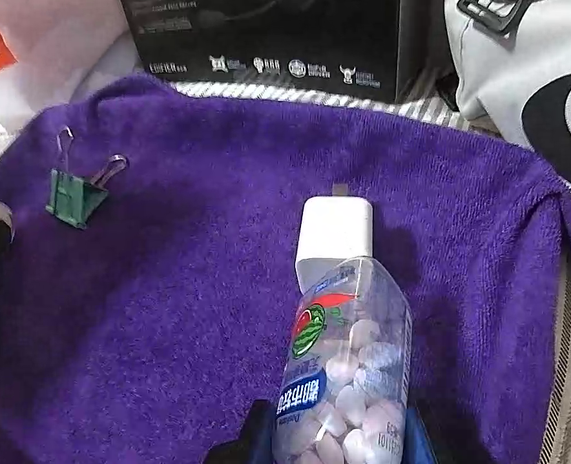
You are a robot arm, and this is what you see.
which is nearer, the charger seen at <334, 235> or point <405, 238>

The charger seen at <334, 235>.

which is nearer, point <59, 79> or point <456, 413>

Point <456, 413>.

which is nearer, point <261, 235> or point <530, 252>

Point <530, 252>.

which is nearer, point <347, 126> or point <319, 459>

Point <319, 459>.

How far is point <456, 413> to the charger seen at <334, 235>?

73 mm.

